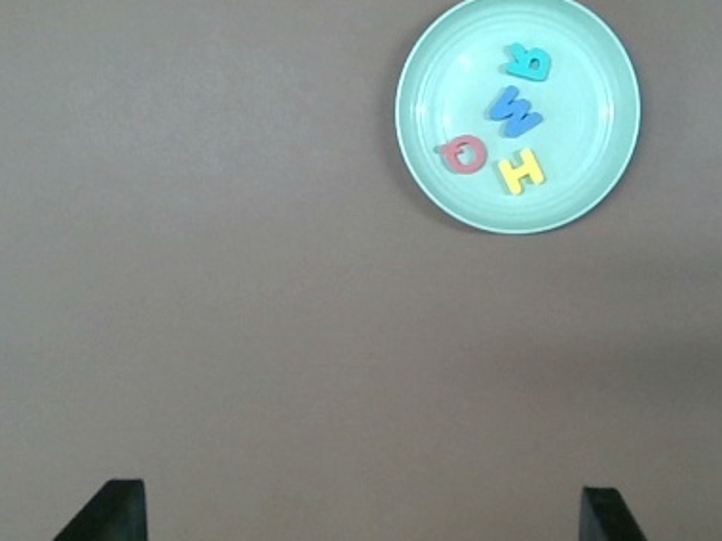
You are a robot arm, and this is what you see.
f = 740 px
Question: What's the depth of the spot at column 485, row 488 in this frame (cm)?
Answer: Around 66.0 centimetres.

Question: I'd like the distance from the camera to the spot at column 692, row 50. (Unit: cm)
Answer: Around 59.4 centimetres.

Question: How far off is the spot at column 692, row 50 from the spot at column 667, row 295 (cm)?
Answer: Around 20.9 centimetres.

